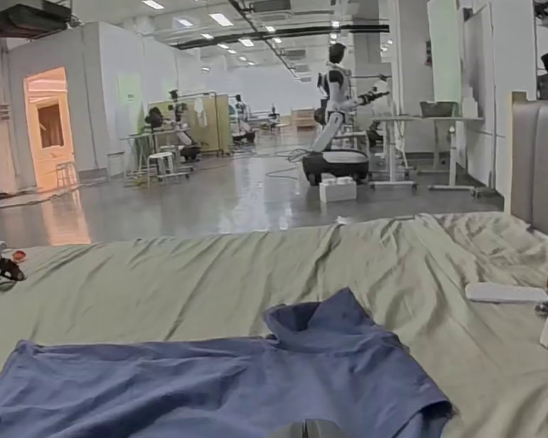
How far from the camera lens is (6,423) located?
42.7 cm

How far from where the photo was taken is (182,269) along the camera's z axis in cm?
94.7

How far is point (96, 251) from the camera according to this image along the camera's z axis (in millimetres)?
1174

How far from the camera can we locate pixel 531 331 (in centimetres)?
52.3

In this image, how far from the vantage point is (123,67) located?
7269 millimetres

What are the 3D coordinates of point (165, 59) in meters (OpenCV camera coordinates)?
(-2.206, -3.203, 7.615)

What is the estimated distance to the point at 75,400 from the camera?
1.584ft

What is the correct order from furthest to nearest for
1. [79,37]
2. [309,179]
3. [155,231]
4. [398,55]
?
[79,37], [398,55], [309,179], [155,231]

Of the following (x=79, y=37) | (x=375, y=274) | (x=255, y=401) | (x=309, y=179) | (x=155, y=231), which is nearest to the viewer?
(x=255, y=401)

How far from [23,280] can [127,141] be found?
6.742 m

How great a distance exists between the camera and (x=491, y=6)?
2870 mm

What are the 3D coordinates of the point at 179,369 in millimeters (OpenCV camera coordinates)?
(-140, 215, 548)

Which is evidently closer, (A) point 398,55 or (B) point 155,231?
(B) point 155,231

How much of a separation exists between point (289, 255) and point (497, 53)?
3.059 meters

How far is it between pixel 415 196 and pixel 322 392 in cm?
342.1

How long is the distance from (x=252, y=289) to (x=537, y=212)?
2.537 ft

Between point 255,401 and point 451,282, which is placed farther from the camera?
point 451,282

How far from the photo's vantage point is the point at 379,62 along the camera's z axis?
276.29 inches

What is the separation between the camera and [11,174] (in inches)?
274.67

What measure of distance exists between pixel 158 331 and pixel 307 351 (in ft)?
0.885

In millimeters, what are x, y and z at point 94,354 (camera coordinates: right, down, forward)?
(-296, 214, 595)

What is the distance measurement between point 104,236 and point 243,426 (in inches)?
134.98
